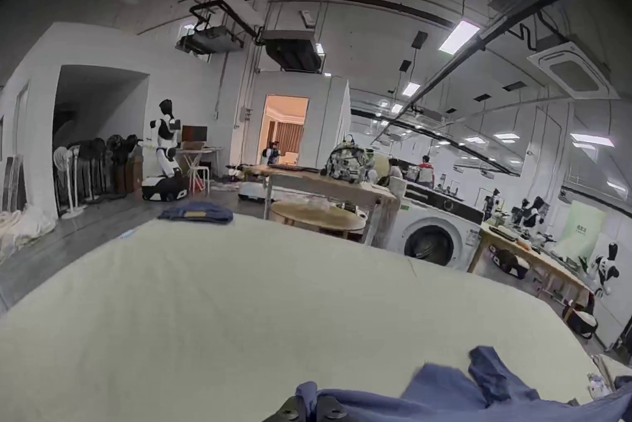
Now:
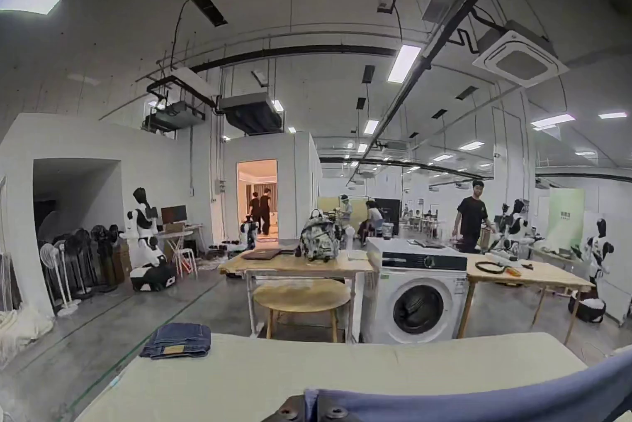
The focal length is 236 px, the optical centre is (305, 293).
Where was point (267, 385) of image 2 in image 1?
[290, 252]
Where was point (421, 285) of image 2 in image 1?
[437, 227]
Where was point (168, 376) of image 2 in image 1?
[186, 233]
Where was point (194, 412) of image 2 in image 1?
[212, 258]
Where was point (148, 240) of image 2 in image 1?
[166, 151]
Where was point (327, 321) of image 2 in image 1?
hidden
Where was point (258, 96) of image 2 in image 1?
[303, 33]
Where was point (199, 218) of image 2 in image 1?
[218, 143]
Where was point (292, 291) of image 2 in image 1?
[307, 210]
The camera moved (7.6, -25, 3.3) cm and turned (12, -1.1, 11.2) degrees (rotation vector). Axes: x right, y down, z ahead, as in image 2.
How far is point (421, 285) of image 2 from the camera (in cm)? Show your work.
In image 1: (437, 227)
Lens distortion: too large to triangulate
Depth: about 135.6 cm
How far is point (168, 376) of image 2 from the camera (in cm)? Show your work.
In image 1: (186, 233)
Lens distortion: too large to triangulate
Depth: about 67.7 cm
